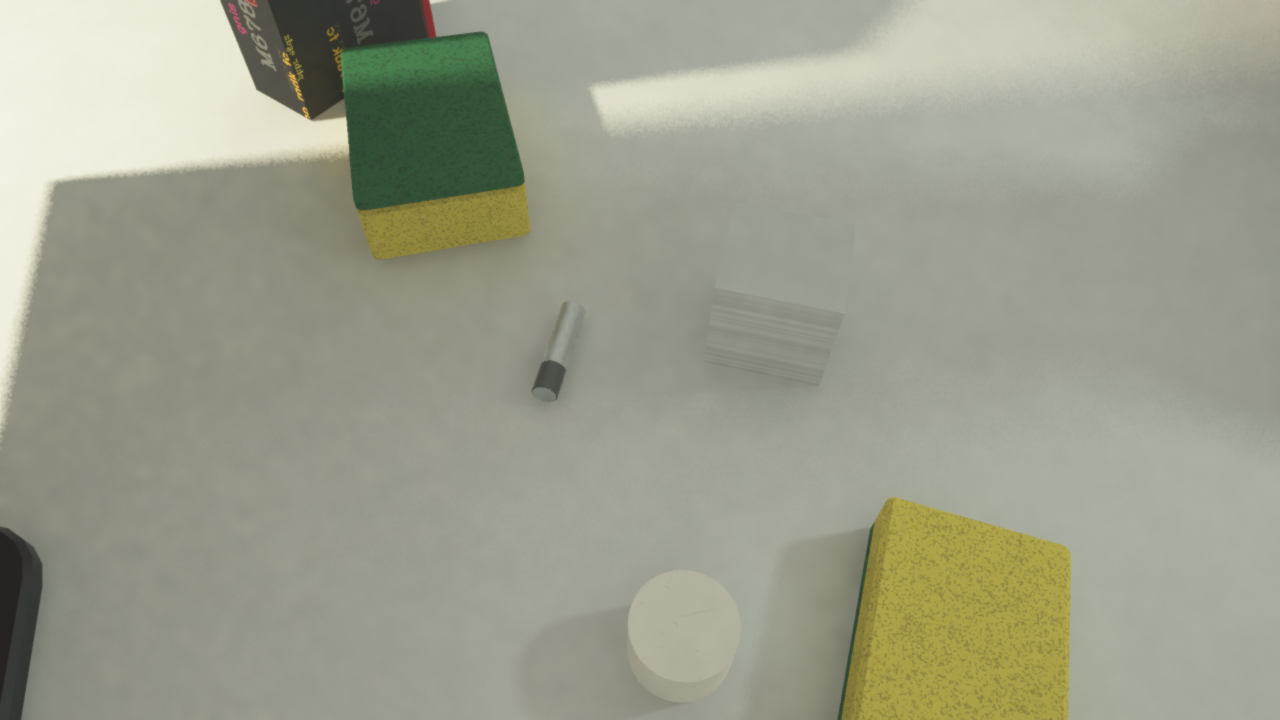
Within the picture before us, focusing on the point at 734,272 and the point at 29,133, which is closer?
the point at 734,272

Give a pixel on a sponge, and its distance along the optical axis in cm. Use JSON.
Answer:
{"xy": [431, 145], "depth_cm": 36.2}

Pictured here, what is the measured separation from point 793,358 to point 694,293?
5.9cm

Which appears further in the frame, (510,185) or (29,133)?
(29,133)

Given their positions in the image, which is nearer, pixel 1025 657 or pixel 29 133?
pixel 1025 657

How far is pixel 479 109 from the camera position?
37.7 centimetres

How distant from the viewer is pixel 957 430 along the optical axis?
0.327 meters

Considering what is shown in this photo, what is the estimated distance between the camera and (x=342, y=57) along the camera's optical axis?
39.7 centimetres

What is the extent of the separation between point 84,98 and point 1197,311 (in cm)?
54.2

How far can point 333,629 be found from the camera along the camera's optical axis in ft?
0.907

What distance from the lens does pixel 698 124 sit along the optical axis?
0.431m

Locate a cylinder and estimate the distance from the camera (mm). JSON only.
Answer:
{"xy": [682, 635], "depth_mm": 255}

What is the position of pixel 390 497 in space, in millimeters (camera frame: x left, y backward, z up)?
(90, -305, -50)

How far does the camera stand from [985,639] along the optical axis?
0.254m

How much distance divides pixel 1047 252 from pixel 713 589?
0.236 meters

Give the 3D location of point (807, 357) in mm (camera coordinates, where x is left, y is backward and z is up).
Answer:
(-64, -325, 1)

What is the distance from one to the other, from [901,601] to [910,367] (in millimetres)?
114

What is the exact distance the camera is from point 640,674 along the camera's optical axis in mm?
262

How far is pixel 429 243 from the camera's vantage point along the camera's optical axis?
0.369 meters
